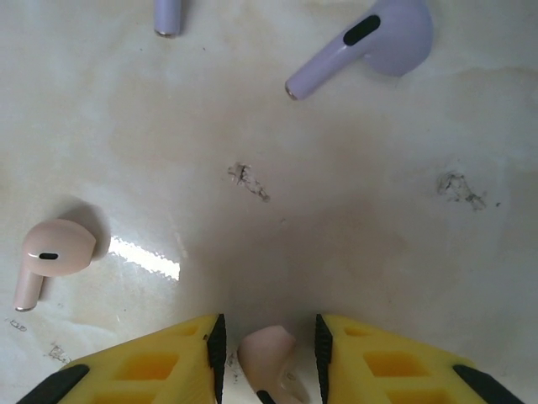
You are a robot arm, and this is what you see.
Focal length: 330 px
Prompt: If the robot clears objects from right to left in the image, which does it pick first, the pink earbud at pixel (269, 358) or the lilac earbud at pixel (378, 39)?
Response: The lilac earbud.

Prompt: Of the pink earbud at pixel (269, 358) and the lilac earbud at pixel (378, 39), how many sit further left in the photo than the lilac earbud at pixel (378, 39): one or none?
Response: One.

